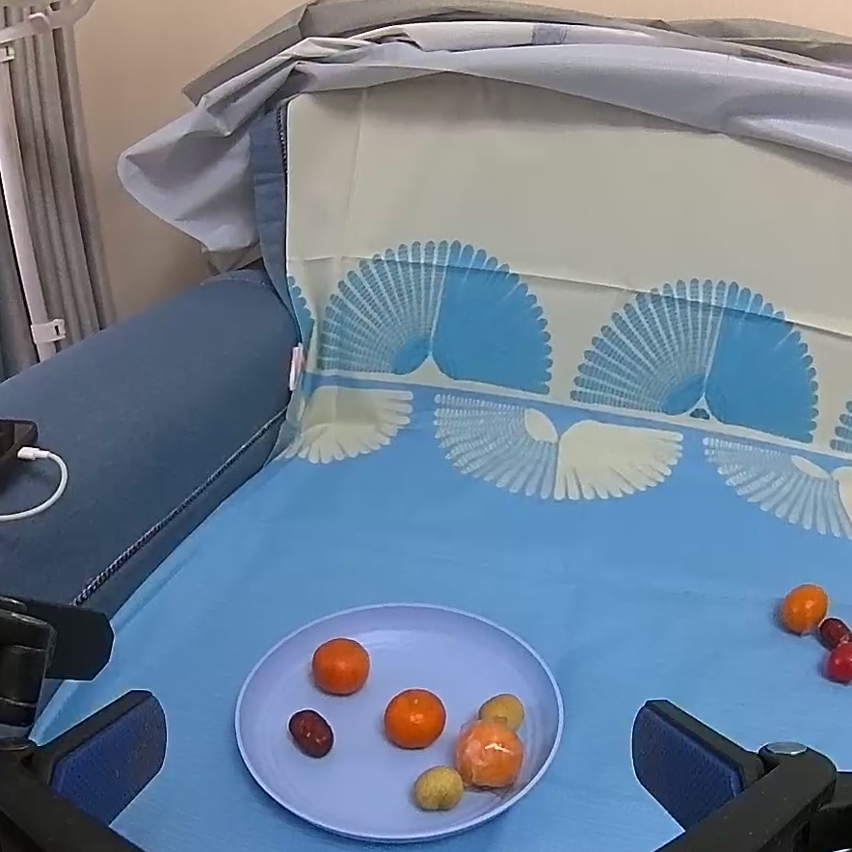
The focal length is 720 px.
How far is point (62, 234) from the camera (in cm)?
100.8
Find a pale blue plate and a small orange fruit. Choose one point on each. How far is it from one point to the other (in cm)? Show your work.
Pale blue plate: pixel (355, 793), depth: about 40.3 cm
Small orange fruit: pixel (413, 719), depth: about 42.4 cm
Difference in the image plane: about 5.3 cm
Depth difference = 42.4 - 40.3 = 2.1 cm
Total distance = sqrt(difference in the image plane^2 + depth difference^2) = sqrt(5.3^2 + 2.1^2) = 5.7 cm
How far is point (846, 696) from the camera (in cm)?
43.5
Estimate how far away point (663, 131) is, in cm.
64.0
